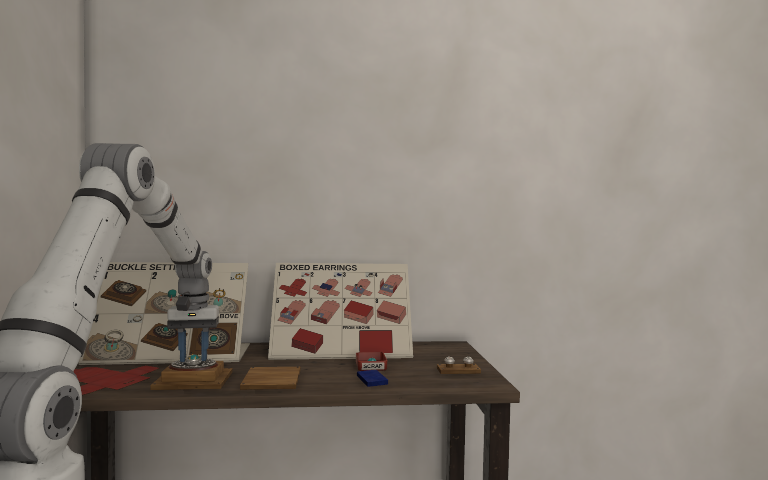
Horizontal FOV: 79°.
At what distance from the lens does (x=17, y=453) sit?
554 mm

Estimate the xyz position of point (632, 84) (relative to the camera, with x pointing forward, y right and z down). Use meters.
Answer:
(1.617, 0.859, -0.537)

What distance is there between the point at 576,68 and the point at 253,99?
3.567ft

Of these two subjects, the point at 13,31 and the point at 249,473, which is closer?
the point at 13,31

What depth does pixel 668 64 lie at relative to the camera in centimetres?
162.7

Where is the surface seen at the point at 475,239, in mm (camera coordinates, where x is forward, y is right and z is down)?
(1588, 310, -2)

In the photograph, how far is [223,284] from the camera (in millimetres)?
1410

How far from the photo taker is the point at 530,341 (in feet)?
5.32

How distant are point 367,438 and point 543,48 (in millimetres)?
1446

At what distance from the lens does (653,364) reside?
5.472ft

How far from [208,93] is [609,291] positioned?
150.2cm

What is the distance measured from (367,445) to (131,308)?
86.7 cm

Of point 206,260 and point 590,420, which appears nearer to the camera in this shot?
point 206,260

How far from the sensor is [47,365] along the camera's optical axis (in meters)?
0.60

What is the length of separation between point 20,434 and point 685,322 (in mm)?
1878

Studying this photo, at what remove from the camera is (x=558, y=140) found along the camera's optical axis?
5.252 ft

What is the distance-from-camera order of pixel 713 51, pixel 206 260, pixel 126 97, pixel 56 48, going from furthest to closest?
pixel 713 51 → pixel 126 97 → pixel 56 48 → pixel 206 260

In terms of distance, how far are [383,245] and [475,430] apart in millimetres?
716

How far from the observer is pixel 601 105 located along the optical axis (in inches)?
63.38

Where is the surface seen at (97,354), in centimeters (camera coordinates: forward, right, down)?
(127.7, -78.1, 31.2)

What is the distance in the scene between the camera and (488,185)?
1584 millimetres

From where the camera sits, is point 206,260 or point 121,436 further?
point 121,436

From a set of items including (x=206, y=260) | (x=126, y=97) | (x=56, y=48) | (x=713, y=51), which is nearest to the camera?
(x=206, y=260)
